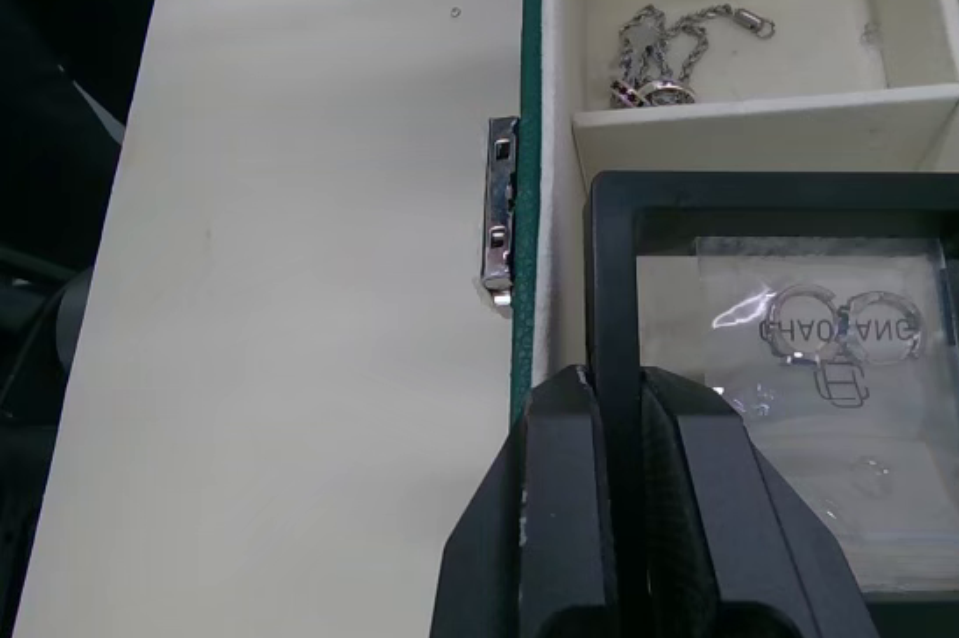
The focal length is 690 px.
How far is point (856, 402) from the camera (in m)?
0.107
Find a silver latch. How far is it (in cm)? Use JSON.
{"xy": [497, 270], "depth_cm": 11.5}
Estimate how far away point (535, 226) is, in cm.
11.4
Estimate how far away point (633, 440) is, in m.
0.096
